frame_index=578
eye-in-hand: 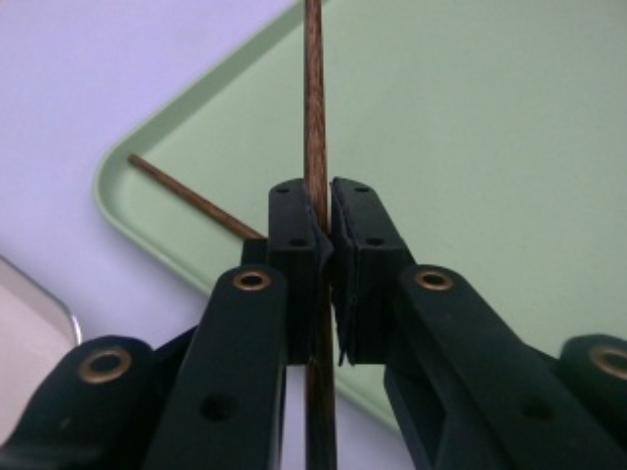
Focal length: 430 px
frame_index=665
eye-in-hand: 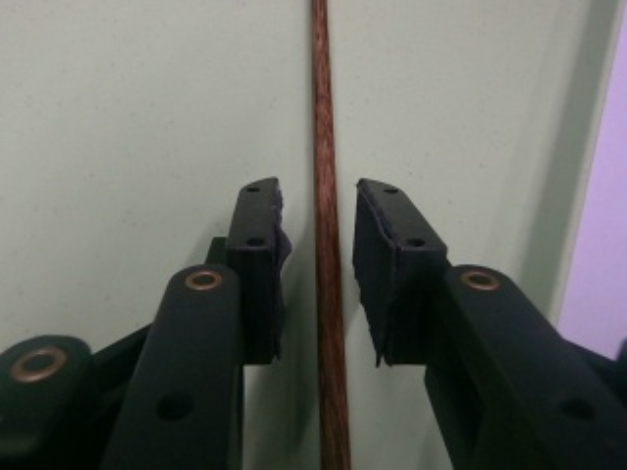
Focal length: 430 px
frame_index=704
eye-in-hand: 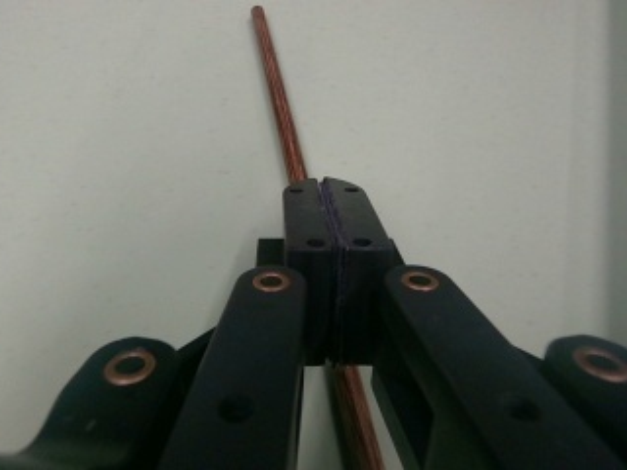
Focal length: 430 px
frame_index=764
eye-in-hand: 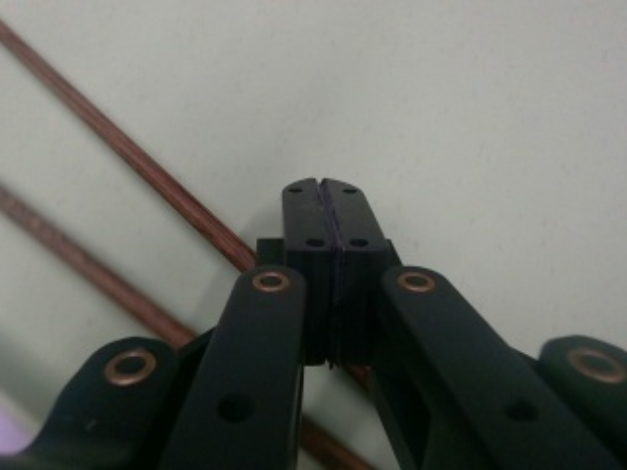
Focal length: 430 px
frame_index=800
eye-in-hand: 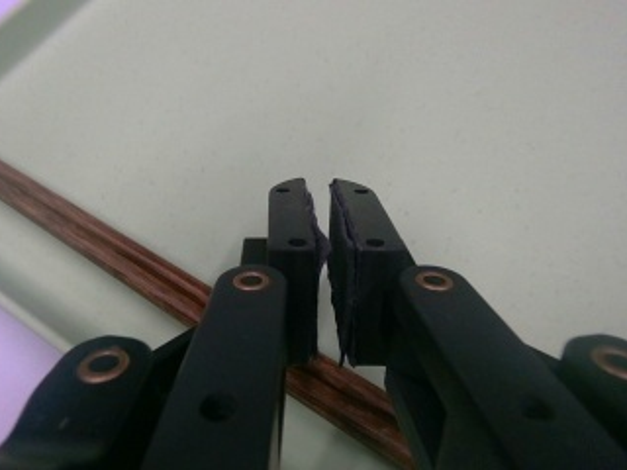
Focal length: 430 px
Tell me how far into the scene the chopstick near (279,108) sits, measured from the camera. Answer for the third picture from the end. 152 mm
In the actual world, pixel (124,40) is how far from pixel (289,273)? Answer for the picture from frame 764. 100 mm
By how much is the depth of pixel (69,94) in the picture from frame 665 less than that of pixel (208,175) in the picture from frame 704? 24 mm
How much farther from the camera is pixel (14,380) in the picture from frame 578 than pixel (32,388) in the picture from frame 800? 45 mm
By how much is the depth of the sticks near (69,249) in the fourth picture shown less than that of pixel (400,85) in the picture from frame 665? 39 mm
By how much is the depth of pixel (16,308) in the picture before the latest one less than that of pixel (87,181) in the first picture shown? 107 mm
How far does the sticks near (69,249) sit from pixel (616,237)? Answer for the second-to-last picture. 145 mm
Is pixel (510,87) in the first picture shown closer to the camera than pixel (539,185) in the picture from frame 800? no
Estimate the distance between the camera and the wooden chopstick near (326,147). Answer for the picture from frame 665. 127 mm
